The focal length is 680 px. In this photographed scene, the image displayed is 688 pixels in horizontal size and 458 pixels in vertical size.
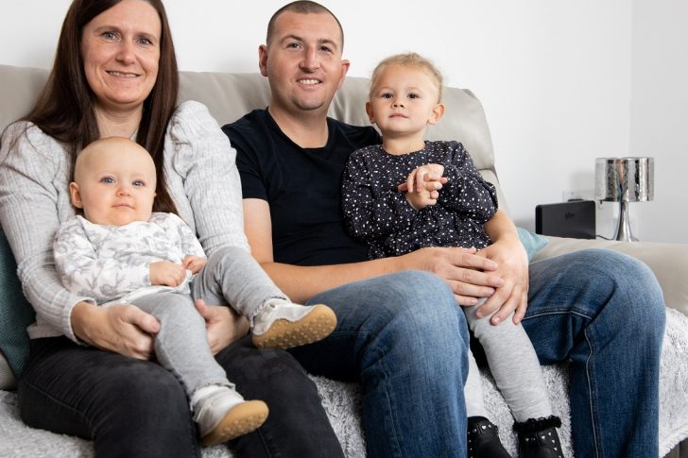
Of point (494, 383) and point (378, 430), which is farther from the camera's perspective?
point (494, 383)

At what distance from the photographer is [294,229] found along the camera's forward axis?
160 centimetres

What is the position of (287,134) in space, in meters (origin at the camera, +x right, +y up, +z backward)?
(-0.14, 0.24, -1.70)

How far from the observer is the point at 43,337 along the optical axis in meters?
1.22

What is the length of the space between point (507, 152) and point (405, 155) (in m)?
1.40

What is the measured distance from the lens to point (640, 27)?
3260 mm

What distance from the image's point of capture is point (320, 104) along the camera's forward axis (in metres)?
1.68

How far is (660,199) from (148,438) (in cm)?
293

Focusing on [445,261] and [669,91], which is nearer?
[445,261]

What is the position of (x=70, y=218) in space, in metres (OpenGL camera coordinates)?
(-0.52, 0.02, -1.28)

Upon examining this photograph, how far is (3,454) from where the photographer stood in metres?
0.92

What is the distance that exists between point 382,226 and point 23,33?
1093 millimetres

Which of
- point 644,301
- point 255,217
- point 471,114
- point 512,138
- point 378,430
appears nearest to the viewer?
point 378,430

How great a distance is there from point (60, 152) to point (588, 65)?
2.60 m

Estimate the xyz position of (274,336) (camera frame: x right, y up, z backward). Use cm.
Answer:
(-11, -16, -103)

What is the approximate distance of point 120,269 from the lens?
1166 mm

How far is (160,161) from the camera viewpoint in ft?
4.64

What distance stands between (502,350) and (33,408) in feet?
2.67

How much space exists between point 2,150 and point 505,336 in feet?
3.47

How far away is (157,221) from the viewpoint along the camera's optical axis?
1291 millimetres

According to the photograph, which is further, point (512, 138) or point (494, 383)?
point (512, 138)

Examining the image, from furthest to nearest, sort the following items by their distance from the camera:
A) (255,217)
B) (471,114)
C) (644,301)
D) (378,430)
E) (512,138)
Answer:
(512,138) → (471,114) → (255,217) → (644,301) → (378,430)

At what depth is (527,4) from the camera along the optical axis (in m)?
2.93
